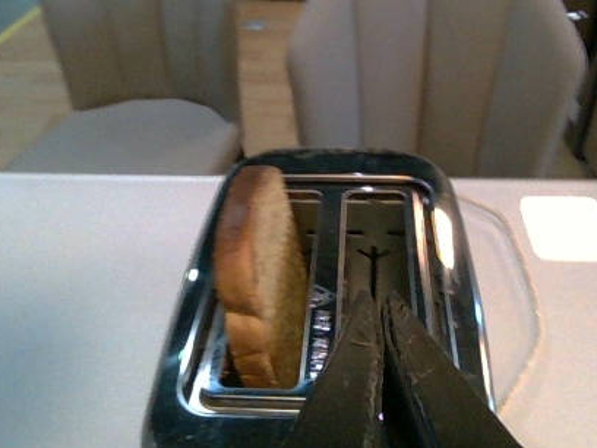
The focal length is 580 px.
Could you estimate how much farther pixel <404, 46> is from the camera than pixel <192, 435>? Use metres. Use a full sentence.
In this image, pixel <404, 46> is behind pixel <192, 435> by roughly 0.772 metres.
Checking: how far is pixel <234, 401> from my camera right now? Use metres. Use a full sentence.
The depth at pixel <234, 401> is 0.254 metres.
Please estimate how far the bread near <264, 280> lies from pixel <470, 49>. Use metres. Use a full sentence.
A string stretched from the bread near <264, 280> to pixel <470, 49> would measure 0.853 metres.
